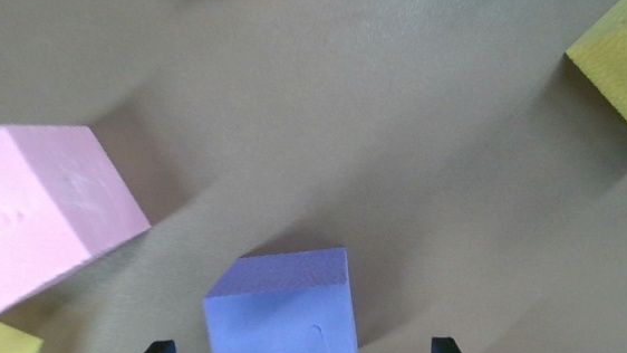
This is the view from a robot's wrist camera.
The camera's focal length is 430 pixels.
[request] On a slide of this picture viewed from its printed side, which way from the blue block near <279, 309> is the purple block near <54, 206>, right or left?
[reply] left
[request] Does the purple block near <54, 206> sit sideways between the blue block near <279, 309> and the image's right edge?
[reply] no
